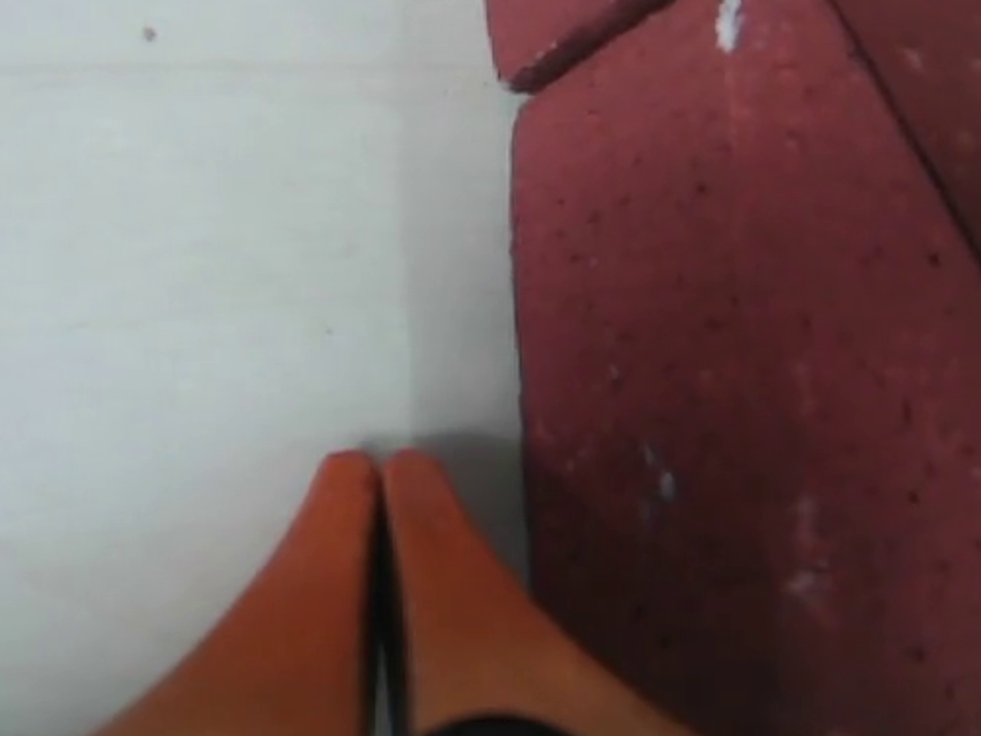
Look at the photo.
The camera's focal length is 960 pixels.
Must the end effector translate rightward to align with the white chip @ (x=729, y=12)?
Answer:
Yes.
